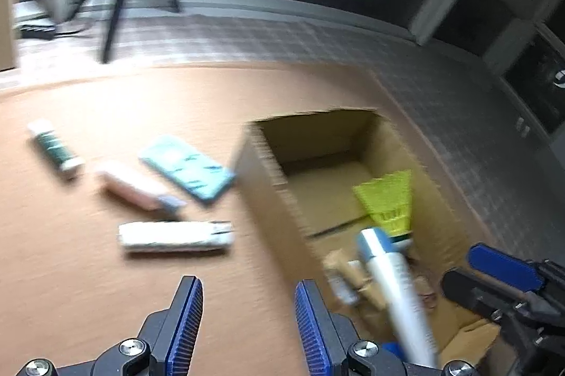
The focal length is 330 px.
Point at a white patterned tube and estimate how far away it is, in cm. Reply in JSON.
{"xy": [177, 235], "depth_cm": 23.5}
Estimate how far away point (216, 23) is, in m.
0.457
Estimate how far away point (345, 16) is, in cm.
62.9
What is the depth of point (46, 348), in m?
0.169
